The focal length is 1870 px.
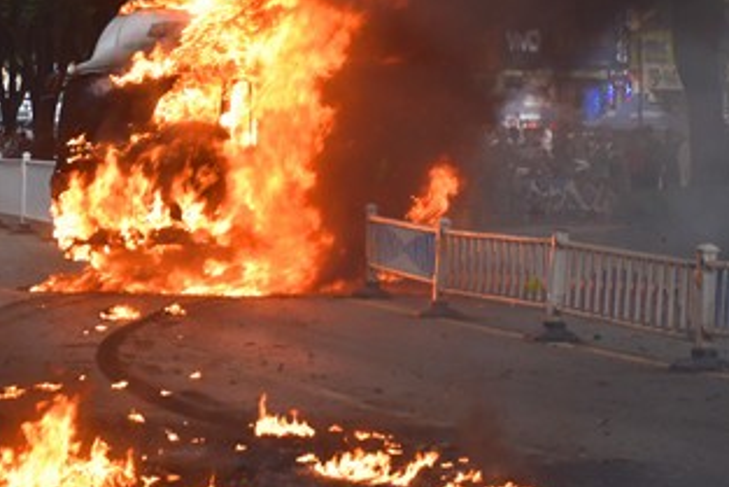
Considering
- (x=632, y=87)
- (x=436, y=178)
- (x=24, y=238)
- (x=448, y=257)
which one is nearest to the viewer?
(x=448, y=257)

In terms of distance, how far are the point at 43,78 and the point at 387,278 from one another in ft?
97.7

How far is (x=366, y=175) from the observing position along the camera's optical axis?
19275mm

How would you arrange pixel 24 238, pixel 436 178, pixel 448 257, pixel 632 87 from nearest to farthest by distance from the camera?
pixel 448 257 < pixel 436 178 < pixel 24 238 < pixel 632 87

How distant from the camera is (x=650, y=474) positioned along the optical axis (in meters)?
9.25

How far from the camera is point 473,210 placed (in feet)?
68.2

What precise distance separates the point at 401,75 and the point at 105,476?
1025cm

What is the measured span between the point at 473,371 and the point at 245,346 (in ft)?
6.90

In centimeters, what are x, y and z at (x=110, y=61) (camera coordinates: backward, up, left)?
(-2056, 200, 280)

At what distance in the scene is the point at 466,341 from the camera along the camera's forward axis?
48.4 ft

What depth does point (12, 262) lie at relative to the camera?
23.0m

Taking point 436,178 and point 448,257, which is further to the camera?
point 436,178

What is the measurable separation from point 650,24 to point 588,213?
42.5ft

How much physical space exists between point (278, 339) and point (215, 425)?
4.24 m

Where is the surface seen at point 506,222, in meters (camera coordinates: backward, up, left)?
(-29.21, 0.33, -2.21)

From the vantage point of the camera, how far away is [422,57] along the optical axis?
18.6 meters

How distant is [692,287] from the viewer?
1325 cm

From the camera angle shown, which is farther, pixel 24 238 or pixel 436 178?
pixel 24 238

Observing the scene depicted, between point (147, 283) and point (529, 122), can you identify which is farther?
point (529, 122)

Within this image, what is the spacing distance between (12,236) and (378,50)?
455 inches

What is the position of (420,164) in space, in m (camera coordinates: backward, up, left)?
(-19.50, 0.82, -0.58)

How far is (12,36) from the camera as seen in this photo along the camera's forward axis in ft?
151

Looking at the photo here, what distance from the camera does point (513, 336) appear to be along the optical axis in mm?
15069
